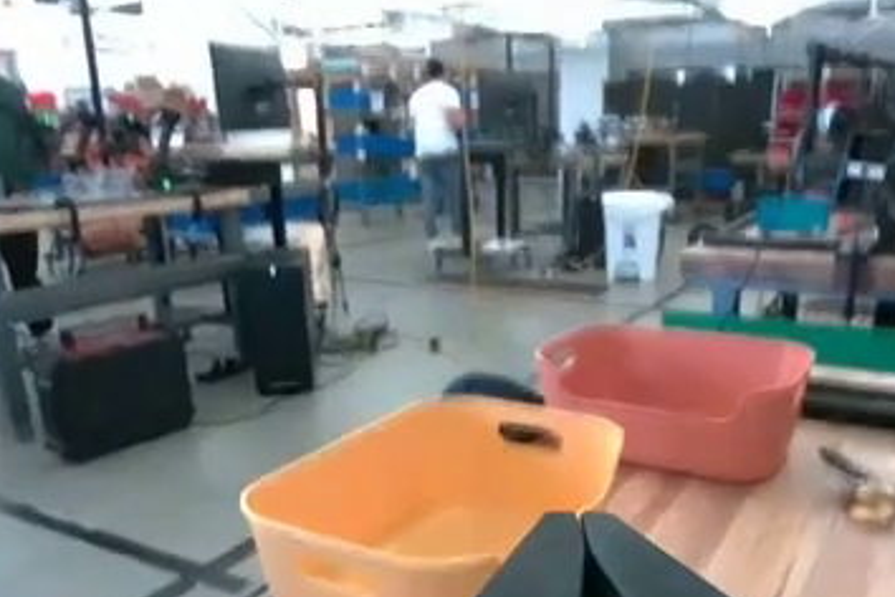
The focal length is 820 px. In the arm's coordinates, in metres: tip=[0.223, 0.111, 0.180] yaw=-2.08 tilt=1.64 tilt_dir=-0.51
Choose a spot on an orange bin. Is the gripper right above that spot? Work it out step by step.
Orange bin: pixel (393, 517)
Where the gripper would land: below the picture
Error right in the picture: about -0.086 m
Error up in the picture: about 0.384 m
Picture right, in the arm's axes = (cos(yaw), sin(yaw)) = (cos(-2.08), sin(-2.08)) = (-0.487, -0.873)
Picture up, in the arm's axes = (-sin(yaw), cos(yaw)) = (0.873, -0.487)
Move = error right * picture right + error up * picture up = -0.086 * (-0.487, -0.873) + 0.384 * (0.873, -0.487) = (0.377, -0.112) m
Goal = tip + move = (0.223, 0.111) + (0.377, -0.112) = (0.600, -0.001) m
Length of the move = sqrt(0.377^2 + (-0.112)^2) = 0.393 m
Lined up (within 0.02 m)? 0.393 >= 0.02, so no
